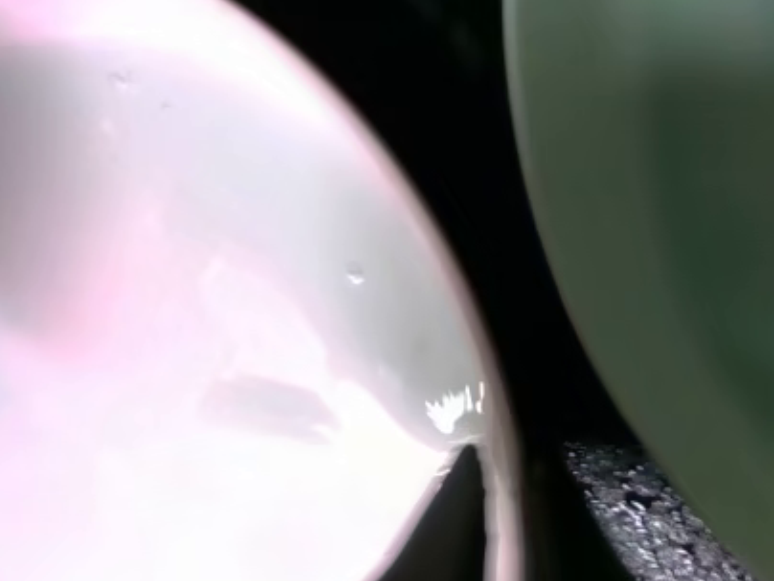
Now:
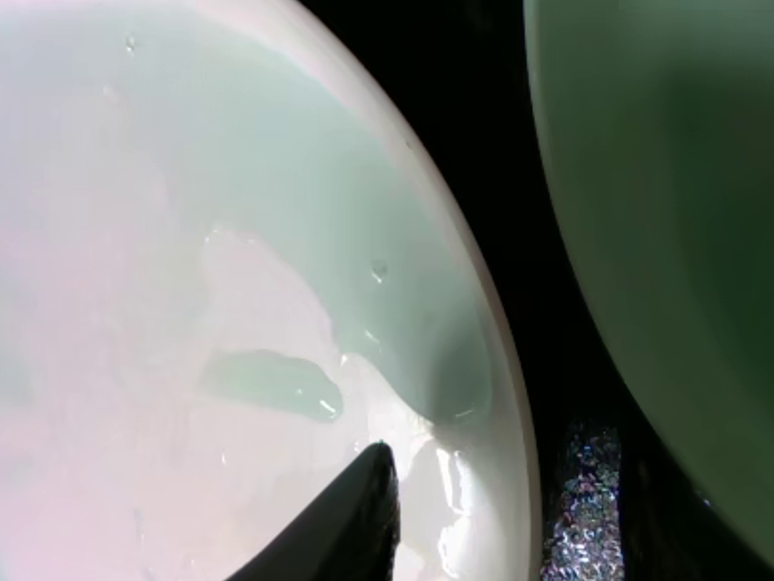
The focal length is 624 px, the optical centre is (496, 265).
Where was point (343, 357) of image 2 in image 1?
[339, 384]
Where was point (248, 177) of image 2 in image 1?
[249, 206]
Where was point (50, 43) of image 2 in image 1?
[56, 80]
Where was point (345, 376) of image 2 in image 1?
[343, 404]
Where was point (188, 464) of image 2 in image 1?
[196, 490]
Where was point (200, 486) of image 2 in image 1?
[208, 510]
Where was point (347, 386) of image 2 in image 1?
[345, 414]
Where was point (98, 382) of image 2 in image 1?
[107, 410]
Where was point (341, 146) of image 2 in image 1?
[339, 174]
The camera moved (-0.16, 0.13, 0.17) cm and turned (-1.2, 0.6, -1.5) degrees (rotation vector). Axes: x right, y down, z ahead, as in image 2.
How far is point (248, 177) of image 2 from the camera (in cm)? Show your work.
Same point in image 1: (249, 206)
Lens distortion: small
Without the rotation = (249, 206) rotated by (1.2, -0.6, 1.5) degrees = (243, 186)
Parallax in y = 186 − 177 = 9 px, too small to triangulate
Depth ≈ 11.0 cm
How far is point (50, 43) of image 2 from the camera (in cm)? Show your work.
Same point in image 1: (56, 80)
Lens distortion: small
Without the rotation = (56, 80) rotated by (1.2, -0.6, 1.5) degrees = (48, 53)
Parallax in y = 53 − 43 = 10 px
Pixels from centre = 53 − 265 = -212 px
Depth = (focal length × move down − pixels from centre × move ahead) ÷ parallax = (624 × 0.13 − (-212) × 0.17) ÷ 10 = (81.12 − (-36.04)) ÷ 10 = 117.16 ÷ 10 = 11.7 cm
